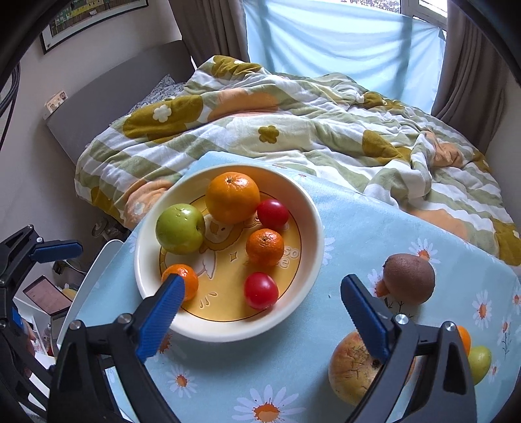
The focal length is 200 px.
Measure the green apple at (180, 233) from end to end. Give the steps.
True span ≈ 5.1 cm
Edges: (180, 203), (180, 254)
Span in the image = 254 - 203 = 51 px
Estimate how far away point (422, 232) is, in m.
0.20
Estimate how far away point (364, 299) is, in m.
0.08
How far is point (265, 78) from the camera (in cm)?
64.1
